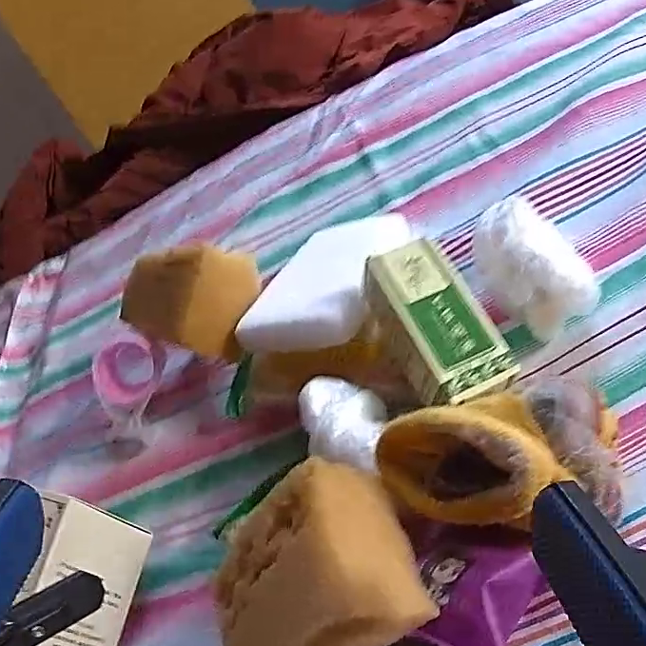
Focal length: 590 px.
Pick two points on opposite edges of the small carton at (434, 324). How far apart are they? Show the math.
True size ≈ 4.2 cm
Edges: (388, 356), (474, 297)
Size in pixels = √((474 − 388)² + (356 − 297)²) = 104 px
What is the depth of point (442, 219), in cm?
31.4
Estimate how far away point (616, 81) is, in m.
0.302
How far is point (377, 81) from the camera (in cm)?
44.1
